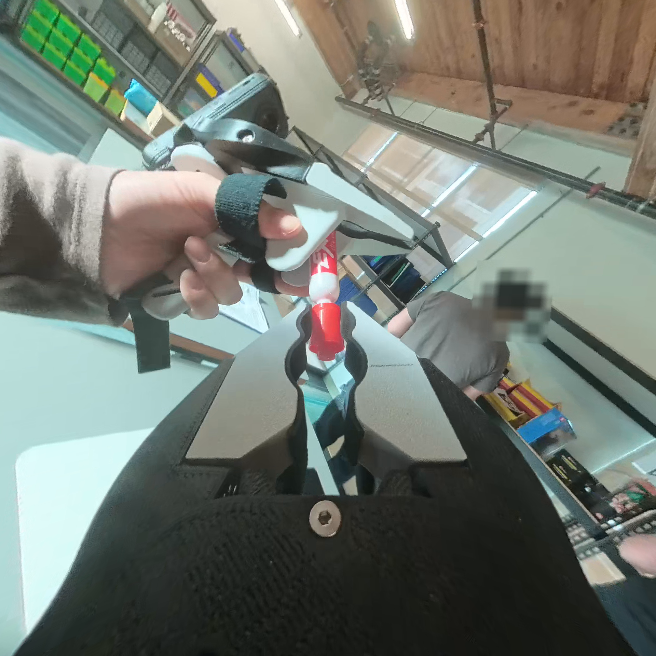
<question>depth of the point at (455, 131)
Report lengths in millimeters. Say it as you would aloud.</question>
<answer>three thousand three hundred fourteen millimetres</answer>
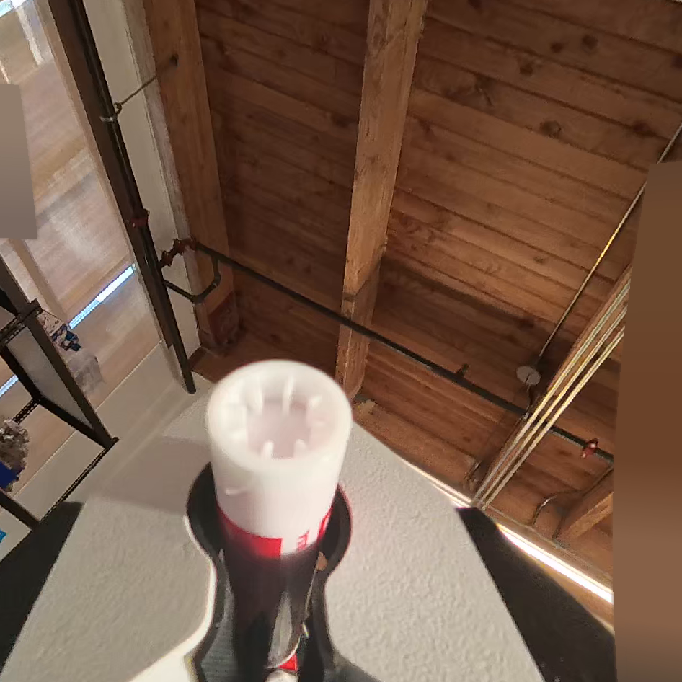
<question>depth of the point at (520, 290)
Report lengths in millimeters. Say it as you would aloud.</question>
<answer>three thousand two hundred thirty millimetres</answer>
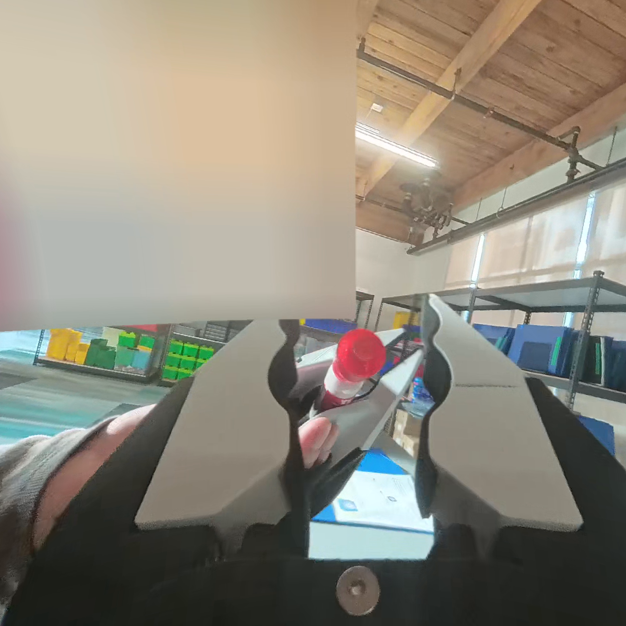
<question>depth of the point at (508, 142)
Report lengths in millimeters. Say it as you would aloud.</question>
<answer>three thousand seven hundred sixty-three millimetres</answer>
